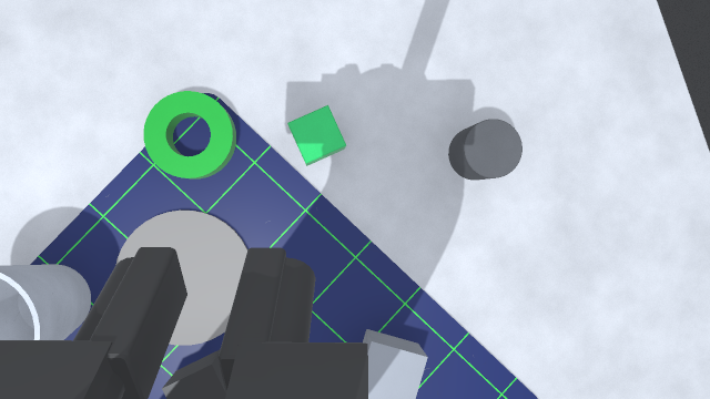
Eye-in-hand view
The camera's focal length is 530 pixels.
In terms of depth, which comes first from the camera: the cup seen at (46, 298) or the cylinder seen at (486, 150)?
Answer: cup
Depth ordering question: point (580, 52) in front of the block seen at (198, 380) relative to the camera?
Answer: Nope
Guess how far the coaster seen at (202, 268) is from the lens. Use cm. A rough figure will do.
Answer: 40
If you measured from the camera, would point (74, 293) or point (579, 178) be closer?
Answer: point (74, 293)
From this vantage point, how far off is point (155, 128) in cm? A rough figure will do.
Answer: 38
